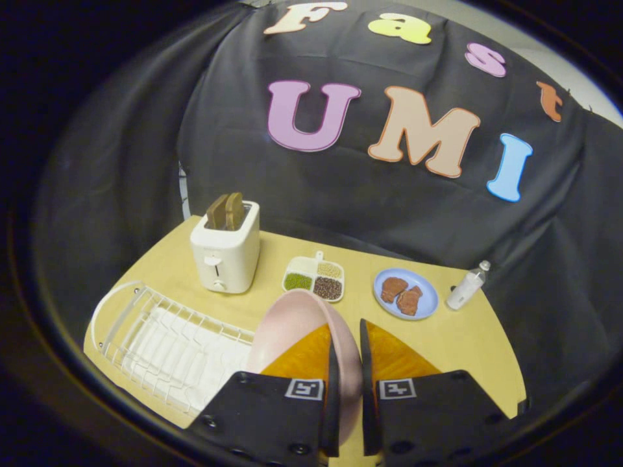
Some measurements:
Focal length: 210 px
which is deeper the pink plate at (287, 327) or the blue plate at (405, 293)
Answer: The blue plate.
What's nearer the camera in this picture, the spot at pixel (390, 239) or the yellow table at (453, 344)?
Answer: The yellow table at (453, 344).
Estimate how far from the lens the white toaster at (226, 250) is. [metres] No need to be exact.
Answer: 0.42 m.
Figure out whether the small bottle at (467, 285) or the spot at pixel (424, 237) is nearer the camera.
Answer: The small bottle at (467, 285).
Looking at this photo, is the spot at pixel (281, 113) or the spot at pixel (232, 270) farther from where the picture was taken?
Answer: The spot at pixel (281, 113).
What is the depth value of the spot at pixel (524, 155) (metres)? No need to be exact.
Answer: 0.44 m.
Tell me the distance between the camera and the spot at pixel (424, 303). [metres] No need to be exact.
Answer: 0.50 m.
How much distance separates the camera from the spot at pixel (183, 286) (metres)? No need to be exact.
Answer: 0.50 m.
